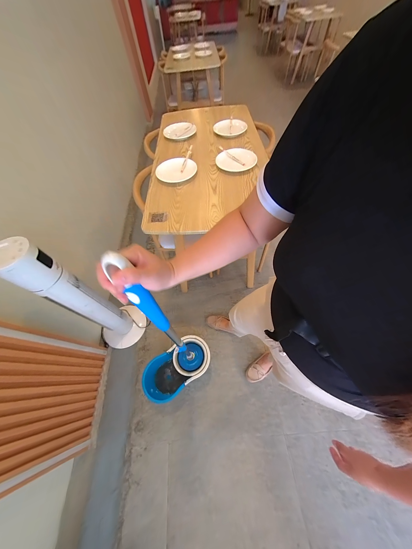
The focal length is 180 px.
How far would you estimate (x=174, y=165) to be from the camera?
83.0cm

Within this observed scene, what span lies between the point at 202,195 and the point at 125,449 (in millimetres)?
1311

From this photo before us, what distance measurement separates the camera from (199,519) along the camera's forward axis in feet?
2.481

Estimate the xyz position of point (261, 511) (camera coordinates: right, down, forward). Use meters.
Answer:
(0.244, 1.033, 0.765)

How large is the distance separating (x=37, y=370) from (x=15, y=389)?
3.17 inches

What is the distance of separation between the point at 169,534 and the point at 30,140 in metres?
2.197

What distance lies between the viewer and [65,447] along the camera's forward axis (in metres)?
0.772

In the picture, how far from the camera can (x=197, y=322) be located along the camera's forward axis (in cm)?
120.7

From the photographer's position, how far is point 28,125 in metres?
1.010

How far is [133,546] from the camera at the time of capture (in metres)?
0.735

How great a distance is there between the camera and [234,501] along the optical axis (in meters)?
0.785

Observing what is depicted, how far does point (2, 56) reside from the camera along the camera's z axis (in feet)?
2.102

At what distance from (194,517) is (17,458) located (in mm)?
746

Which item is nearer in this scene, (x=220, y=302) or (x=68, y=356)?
(x=68, y=356)

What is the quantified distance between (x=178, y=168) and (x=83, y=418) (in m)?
1.329

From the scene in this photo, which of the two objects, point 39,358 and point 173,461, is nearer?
point 39,358

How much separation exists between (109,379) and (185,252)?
1139 mm

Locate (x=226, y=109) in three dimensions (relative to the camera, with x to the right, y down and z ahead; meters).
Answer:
(0.136, -1.087, 1.157)

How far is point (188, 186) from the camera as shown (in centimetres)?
79.9

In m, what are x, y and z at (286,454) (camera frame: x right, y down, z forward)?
(0.387, 0.866, 0.847)

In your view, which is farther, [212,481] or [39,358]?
[212,481]
